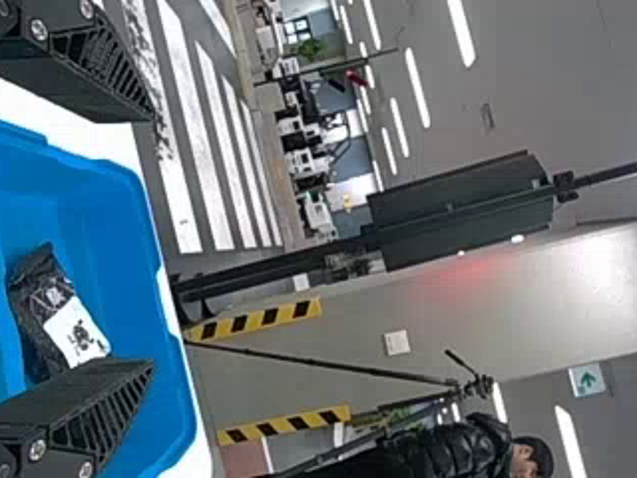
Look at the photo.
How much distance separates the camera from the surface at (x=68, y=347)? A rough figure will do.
The surface at (x=68, y=347) has a depth from the camera of 37 cm.
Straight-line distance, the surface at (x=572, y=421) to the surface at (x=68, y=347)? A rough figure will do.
The estimated distance from the surface at (x=68, y=347) to the surface at (x=572, y=421) is 473 cm.
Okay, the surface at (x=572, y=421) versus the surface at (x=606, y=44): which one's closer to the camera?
From the camera's viewpoint, the closer of the surface at (x=572, y=421) and the surface at (x=606, y=44) is the surface at (x=606, y=44).
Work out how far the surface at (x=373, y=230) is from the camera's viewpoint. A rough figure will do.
The distance from the camera to the surface at (x=373, y=230) is 175 cm.
